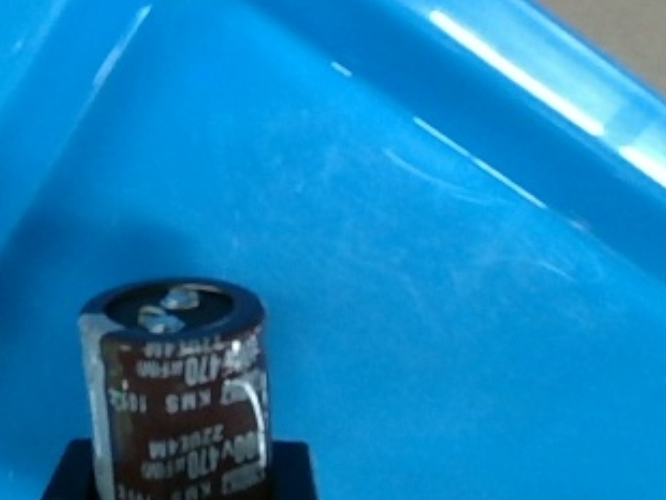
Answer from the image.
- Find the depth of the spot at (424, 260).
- Roughly 16.8 centimetres
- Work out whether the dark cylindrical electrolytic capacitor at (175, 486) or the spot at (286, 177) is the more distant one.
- The spot at (286, 177)
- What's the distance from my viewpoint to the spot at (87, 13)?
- Roughly 12.3 centimetres
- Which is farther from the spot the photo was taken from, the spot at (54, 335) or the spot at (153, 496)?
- The spot at (54, 335)
